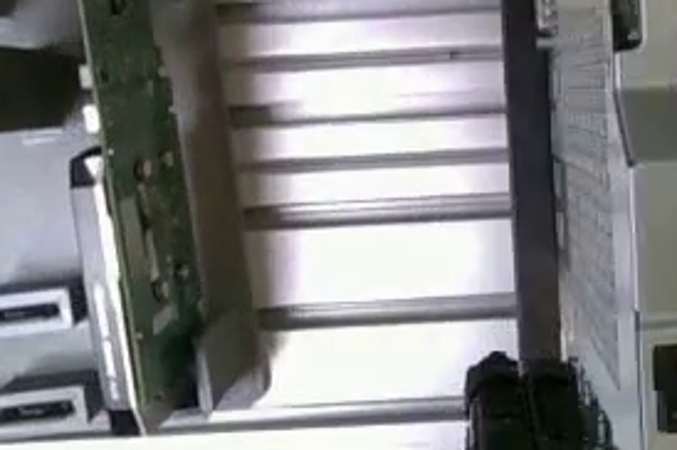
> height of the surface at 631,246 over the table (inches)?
roughly 6.5 in
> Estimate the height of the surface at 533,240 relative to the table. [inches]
roughly 0.6 in
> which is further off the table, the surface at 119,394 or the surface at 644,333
the surface at 644,333
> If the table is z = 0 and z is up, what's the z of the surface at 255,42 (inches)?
roughly 0.0 in
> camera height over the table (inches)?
roughly 14.7 in
